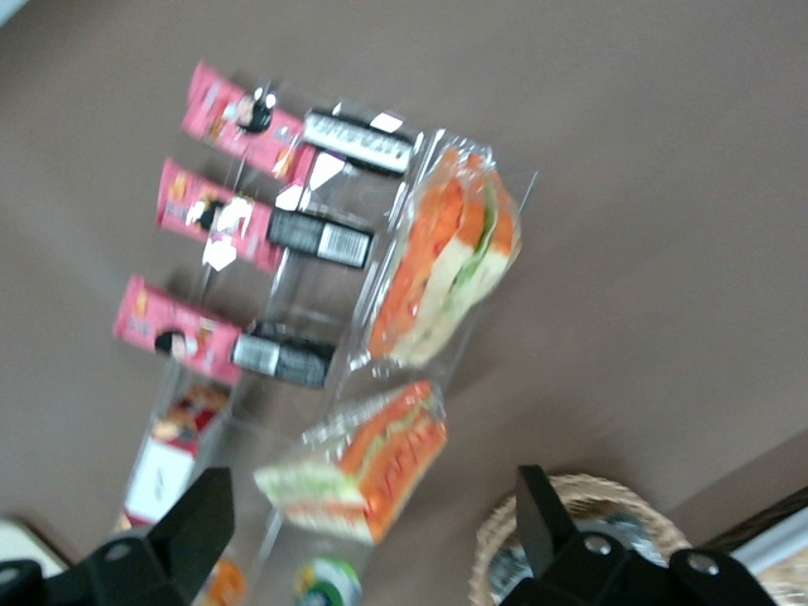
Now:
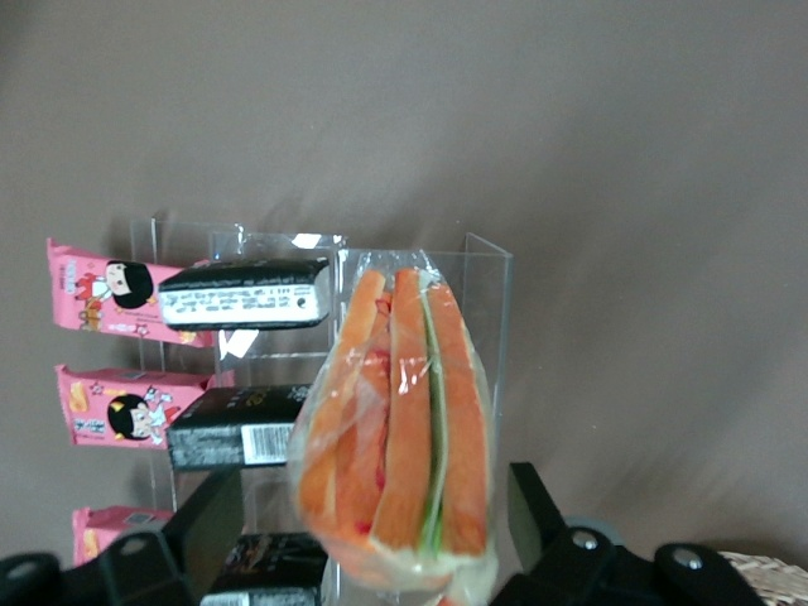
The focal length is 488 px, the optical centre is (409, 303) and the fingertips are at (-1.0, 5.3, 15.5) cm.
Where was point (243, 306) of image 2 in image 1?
[361, 143]
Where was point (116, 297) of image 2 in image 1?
[239, 122]
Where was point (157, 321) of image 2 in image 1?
[261, 149]
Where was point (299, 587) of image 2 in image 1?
[317, 356]
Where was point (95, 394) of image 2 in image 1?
[194, 187]
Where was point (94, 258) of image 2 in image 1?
[235, 86]
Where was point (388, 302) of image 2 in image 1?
[464, 164]
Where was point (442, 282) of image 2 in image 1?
[496, 170]
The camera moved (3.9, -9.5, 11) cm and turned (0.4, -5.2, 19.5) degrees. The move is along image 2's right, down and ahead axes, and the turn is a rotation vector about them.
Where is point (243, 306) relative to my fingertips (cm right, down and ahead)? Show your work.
Match in image 1: (361, 143)
Lens distortion: small
With the camera's turn undone = (361, 143) rotated by (-0.4, 5.2, -19.5) degrees = (355, 166)
Disparity in y = 166 - 306 = -140 px
Pixels from centre = 166 - 303 = -137 px
Depth = (focal length × move down - pixels from centre × move ahead) / disparity = (488 × (-9.5) - (-137) × 11) / (-140) = (-4636 - (-1507)) / (-140) = -3129 / (-140) = 22.4 cm
Right of the camera = (x - centre x) × depth / focal length = (243 - 409) × 22.4 / 488 = -7.6 cm
Down from the camera = (y - centre y) × depth / focal length = (306 - 303) × 22.4 / 488 = 0.1 cm
From the fingertips = (right, down, depth) - fingertips = (-7.6, 0.1, 22.4) - (-1.0, 5.3, 15.5) = (-6.6, -5.2, 6.9) cm
Is that point where the fingertips would close? no
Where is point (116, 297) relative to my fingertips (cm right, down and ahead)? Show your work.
Match in image 1: (239, 122)
Lens distortion: small
With the camera's turn undone = (239, 122) rotated by (-0.4, 5.2, -19.5) degrees = (239, 189)
Disparity in x = 239 - 116 = 123 px
Pixels from centre = 239 - 409 = -170 px
Depth = (focal length × move right - pixels from centre × move ahead) / disparity = (488 × 3.9 - (-170) × 11) / 123 = (1903.2 - (-1870)) / 123 = 3773.2 / 123 = 30.7 cm
Right of the camera ≈ -18.6 cm
Down from the camera ≈ -0.4 cm
From the fingertips = (right, down, depth) - fingertips = (-18.6, -0.4, 30.7) - (-1.0, 5.3, 15.5) = (-17.6, -5.7, 15.2) cm
Is that point where the fingertips would close? no
